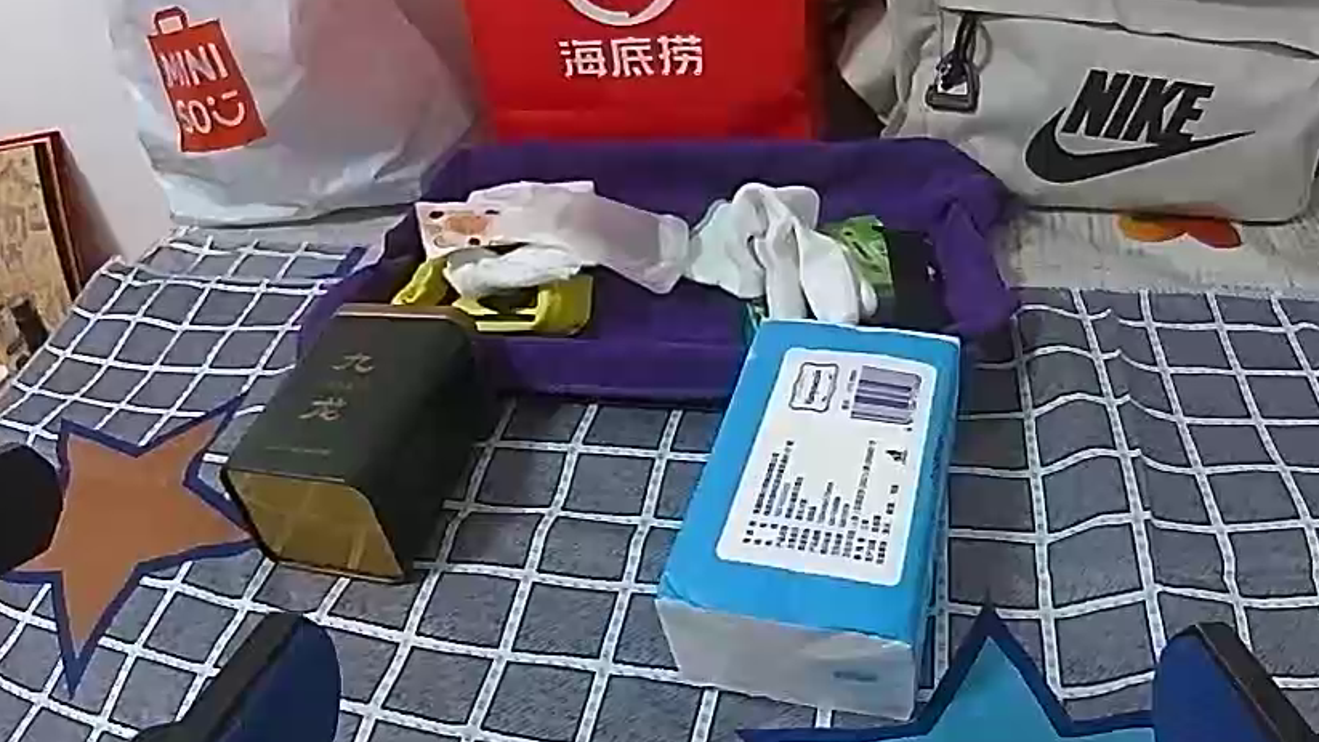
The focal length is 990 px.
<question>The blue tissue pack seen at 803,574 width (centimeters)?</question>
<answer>Looks like 9.2 cm.</answer>
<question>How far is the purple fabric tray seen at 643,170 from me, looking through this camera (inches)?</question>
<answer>Depth: 24.6 in.</answer>
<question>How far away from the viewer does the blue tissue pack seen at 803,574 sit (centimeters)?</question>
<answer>It's roughly 32.4 cm from the lens.</answer>
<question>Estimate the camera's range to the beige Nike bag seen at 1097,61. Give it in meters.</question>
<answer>Around 0.546 m.</answer>
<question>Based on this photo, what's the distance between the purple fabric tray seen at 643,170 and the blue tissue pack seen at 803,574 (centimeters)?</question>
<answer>It comes to 36.6 cm.</answer>
